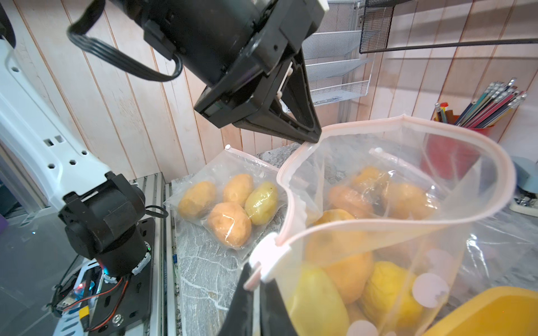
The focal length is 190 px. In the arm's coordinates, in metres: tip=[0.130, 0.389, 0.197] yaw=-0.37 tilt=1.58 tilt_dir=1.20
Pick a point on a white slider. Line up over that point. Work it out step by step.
White slider: at (269, 254)
Going straight down, the gripper lands at: (259, 272)
Gap right in the image ≈ 0.006 m
Gap up in the image ≈ -0.005 m (measured parallel to the ground, though from here the point appears above the landing spot)
Image right, in the arm's axes = (cos(yaw), sin(yaw)) = (cos(-0.37), sin(-0.37)) = (0.932, -0.362)
Image up, in the arm's axes = (-sin(yaw), cos(yaw)) = (0.362, 0.932)
Move = gap right × image right + gap up × image up = 0.006 × (0.932, -0.362) + (-0.005) × (0.362, 0.932) = (0.004, -0.007) m
Target = tip + move = (0.130, 0.389) + (0.004, -0.007) = (0.134, 0.382) m
Length of the move = √(0.004² + (-0.007)²) = 0.008 m
Already lined up (within 0.02 m)? 0.008 < 0.02, so yes
